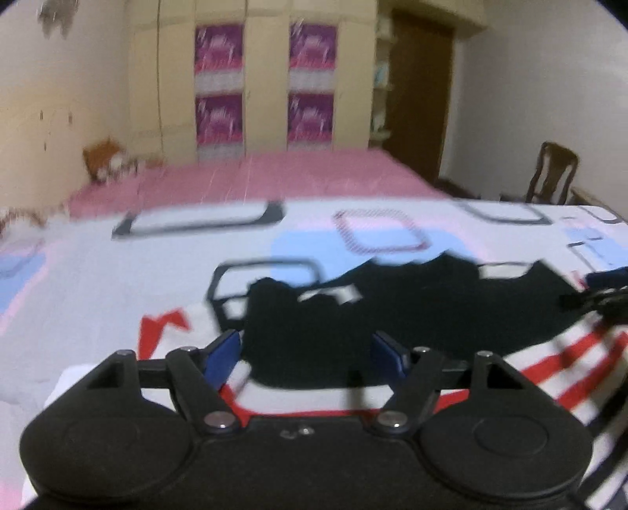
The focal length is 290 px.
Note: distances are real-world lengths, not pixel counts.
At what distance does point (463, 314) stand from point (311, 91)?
95.96 inches

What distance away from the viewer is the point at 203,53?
69.61 inches

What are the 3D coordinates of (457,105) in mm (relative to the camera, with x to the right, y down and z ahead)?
(1804, -1929, 2795)

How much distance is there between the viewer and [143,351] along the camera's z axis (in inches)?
7.11

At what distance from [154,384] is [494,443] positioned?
0.105 metres

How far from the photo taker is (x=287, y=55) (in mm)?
1925

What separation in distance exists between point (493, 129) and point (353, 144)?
1.562 metres

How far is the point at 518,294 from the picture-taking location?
0.258m

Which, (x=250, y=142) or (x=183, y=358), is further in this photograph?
(x=250, y=142)

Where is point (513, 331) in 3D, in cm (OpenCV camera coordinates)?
(18.3, 5.8, 20.9)

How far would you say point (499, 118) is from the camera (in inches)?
87.32

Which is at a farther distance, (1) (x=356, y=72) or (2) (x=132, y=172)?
(1) (x=356, y=72)

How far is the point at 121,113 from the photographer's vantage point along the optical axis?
5.648ft

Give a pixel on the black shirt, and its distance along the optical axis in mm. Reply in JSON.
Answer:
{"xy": [391, 309], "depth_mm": 249}

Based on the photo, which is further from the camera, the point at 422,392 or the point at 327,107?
the point at 327,107

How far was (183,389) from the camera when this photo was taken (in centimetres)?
7.1

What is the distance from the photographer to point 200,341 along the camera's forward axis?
0.199 metres

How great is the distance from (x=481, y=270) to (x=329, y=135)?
2401mm
